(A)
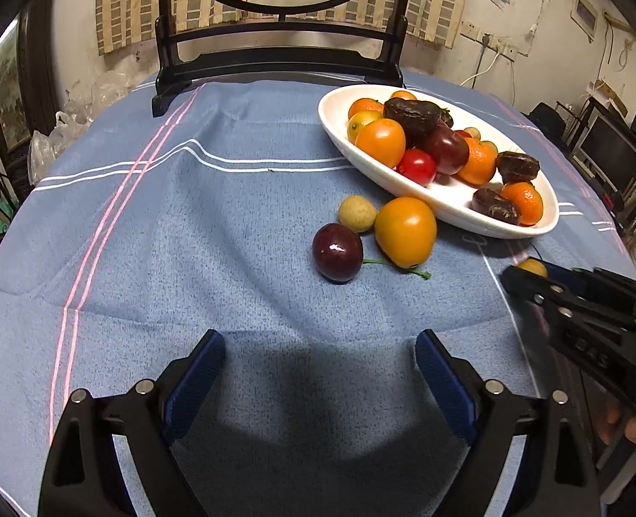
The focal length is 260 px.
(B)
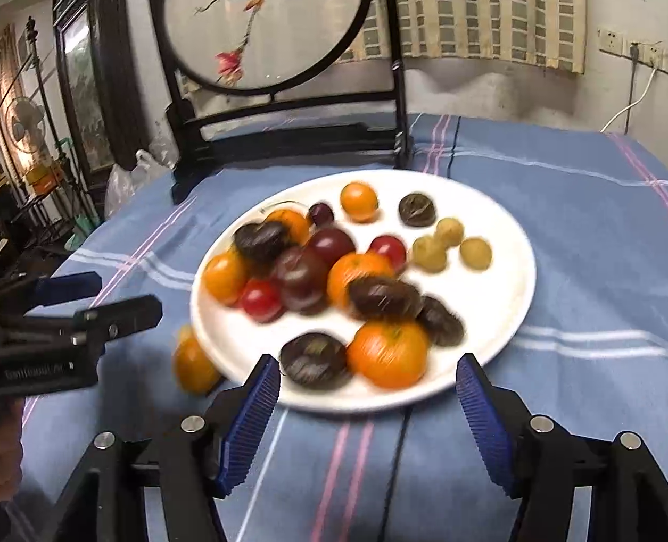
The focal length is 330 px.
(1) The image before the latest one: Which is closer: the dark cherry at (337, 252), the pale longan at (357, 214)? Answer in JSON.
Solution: {"result": "dark cherry"}
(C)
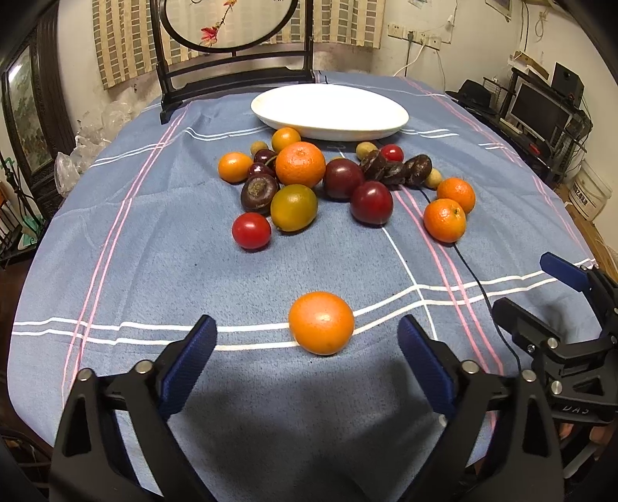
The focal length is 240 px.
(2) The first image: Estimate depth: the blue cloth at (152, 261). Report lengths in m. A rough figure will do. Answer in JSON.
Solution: {"result_m": 0.13}
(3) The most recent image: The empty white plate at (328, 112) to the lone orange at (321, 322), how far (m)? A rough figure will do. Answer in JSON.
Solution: {"result_m": 0.37}
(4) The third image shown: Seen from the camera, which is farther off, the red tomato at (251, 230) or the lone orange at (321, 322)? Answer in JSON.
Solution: {"result": "red tomato"}
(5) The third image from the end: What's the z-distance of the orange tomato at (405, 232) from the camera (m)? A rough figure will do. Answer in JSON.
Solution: {"result_m": 0.13}
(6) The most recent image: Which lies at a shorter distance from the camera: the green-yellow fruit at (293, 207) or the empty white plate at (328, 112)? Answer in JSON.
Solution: {"result": "green-yellow fruit"}
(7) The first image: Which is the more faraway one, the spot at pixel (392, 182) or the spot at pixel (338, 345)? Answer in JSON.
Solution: {"result": "spot at pixel (392, 182)"}
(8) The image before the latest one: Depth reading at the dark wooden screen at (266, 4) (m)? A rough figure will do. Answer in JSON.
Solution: {"result_m": 0.30}
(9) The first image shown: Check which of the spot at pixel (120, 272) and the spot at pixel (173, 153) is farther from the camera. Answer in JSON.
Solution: {"result": "spot at pixel (173, 153)"}
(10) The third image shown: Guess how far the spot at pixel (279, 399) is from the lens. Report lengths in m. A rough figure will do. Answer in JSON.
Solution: {"result_m": 0.12}
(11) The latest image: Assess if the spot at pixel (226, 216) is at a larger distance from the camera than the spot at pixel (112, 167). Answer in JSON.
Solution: {"result": false}
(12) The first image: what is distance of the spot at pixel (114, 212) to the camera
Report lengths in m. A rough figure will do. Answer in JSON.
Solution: {"result_m": 0.15}
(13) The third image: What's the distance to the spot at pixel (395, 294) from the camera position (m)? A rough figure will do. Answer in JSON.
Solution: {"result_m": 0.16}
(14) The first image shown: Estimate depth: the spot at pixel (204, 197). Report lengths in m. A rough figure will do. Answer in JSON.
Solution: {"result_m": 0.16}
